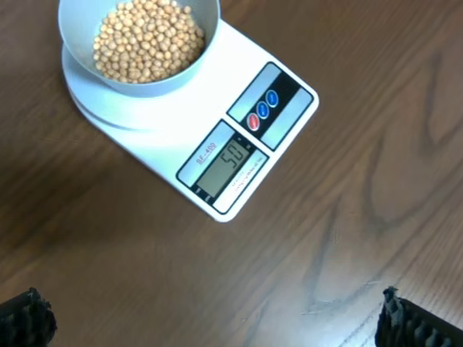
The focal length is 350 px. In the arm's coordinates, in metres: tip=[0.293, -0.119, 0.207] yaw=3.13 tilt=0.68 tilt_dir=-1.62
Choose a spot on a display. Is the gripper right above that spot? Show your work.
Display: at (228, 162)
Spot straight below the gripper: (209, 286)
Error right in the image ≈ 0.016 m
Error up in the image ≈ 0.105 m
Image right, in the arm's axes = (cos(yaw), sin(yaw)) = (cos(3.13), sin(3.13)) = (-1.000, 0.012)
Image up, in the arm's axes = (-sin(yaw), cos(yaw)) = (-0.012, -1.000)
Move = error right · image right + error up · image up = 0.016 · (-1.000, 0.012) + 0.105 · (-0.012, -1.000) = (-0.017, -0.105) m
Goal = tip + move = (0.293, -0.119) + (-0.017, -0.105) = (0.276, -0.224) m
Length of the move = √((-0.017)² + (-0.105)²) = 0.106 m
Lined up (within 0.02 m)? 0.106 ≥ 0.02, so no
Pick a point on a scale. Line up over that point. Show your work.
Scale: at (208, 133)
Spot straight below the gripper: (209, 286)
Error right in the image ≈ -0.002 m
Error up in the image ≈ 0.131 m
Image right, in the arm's axes = (cos(yaw), sin(yaw)) = (cos(3.13), sin(3.13)) = (-1.000, 0.012)
Image up, in the arm's axes = (-sin(yaw), cos(yaw)) = (-0.012, -1.000)
Move = error right · image right + error up · image up = -0.002 · (-1.000, 0.012) + 0.131 · (-0.012, -1.000) = (0.000, -0.131) m
Goal = tip + move = (0.293, -0.119) + (0.000, -0.131) = (0.293, -0.250) m
Length of the move = √(0.000² + (-0.131)²) = 0.131 m
Already lined up (within 0.02 m)? 0.131 ≥ 0.02, so no
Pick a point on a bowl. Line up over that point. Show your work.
Bowl: at (77, 38)
Spot straight below the gripper: (209, 286)
Error right in the image ≈ -0.104 m
Error up in the image ≈ 0.188 m
Image right, in the arm's axes = (cos(yaw), sin(yaw)) = (cos(3.13), sin(3.13)) = (-1.000, 0.012)
Image up, in the arm's axes = (-sin(yaw), cos(yaw)) = (-0.012, -1.000)
Move = error right · image right + error up · image up = -0.104 · (-1.000, 0.012) + 0.188 · (-0.012, -1.000) = (0.102, -0.189) m
Goal = tip + move = (0.293, -0.119) + (0.102, -0.189) = (0.395, -0.308) m
Length of the move = √(0.102² + (-0.189)²) = 0.215 m
Already lined up (within 0.02 m)? 0.215 ≥ 0.02, so no
